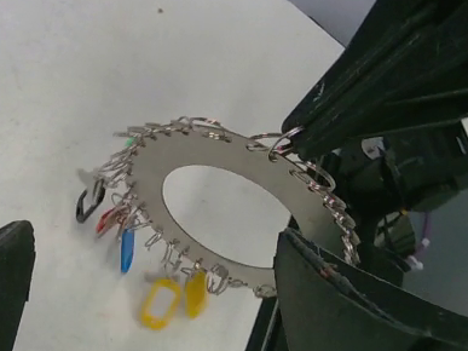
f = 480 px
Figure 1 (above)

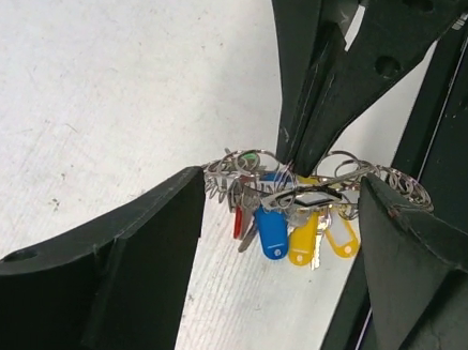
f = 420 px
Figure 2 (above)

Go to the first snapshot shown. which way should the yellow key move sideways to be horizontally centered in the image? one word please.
Right.
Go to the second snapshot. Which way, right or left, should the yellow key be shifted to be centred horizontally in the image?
Left.
